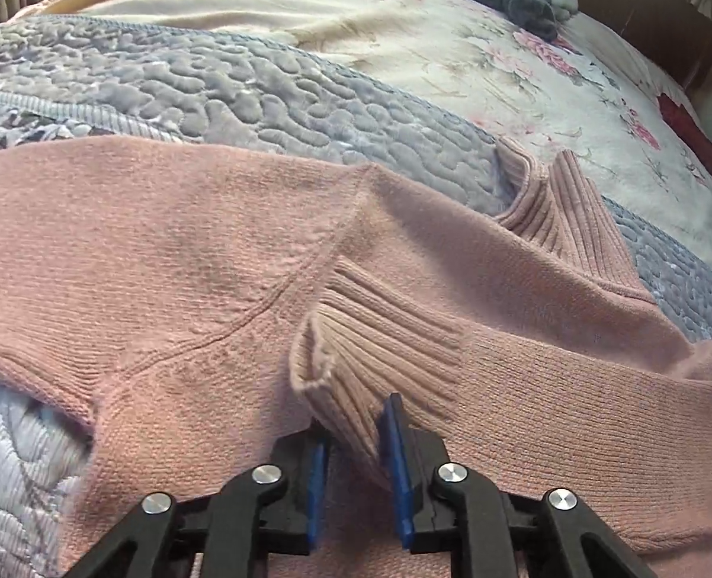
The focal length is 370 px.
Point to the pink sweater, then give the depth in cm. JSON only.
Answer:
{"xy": [178, 275], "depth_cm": 14.5}

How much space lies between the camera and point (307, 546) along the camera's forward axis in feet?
0.204

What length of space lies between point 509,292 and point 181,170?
0.196 m

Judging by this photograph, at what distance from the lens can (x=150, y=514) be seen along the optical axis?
5.8cm

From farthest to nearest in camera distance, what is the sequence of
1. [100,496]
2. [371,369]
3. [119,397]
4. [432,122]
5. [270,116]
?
1. [432,122]
2. [270,116]
3. [371,369]
4. [119,397]
5. [100,496]

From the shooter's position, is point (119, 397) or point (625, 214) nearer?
point (119, 397)

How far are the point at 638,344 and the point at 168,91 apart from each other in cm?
38.1

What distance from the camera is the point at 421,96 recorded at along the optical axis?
0.301 m

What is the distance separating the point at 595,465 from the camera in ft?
0.498

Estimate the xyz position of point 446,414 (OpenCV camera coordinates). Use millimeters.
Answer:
(40, 55, 149)

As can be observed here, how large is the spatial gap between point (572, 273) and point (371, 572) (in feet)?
0.646

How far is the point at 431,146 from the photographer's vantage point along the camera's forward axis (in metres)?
0.262

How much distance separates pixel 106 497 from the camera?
0.083 metres

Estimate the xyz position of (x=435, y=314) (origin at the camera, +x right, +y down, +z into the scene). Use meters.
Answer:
(0.039, 0.012, 0.177)

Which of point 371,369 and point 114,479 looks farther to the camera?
point 371,369

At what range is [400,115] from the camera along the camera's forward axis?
268 millimetres

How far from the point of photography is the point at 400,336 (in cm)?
16.3

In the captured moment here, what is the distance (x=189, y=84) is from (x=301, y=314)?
192mm
